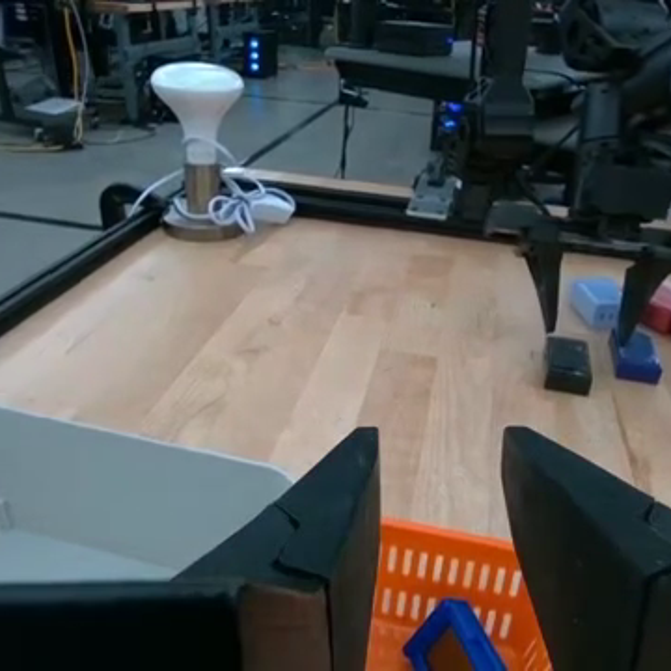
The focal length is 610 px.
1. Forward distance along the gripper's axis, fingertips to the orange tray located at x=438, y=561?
5.0 inches or so.
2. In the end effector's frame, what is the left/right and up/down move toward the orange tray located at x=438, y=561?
Move 0.6 inches right and 5.2 inches down.
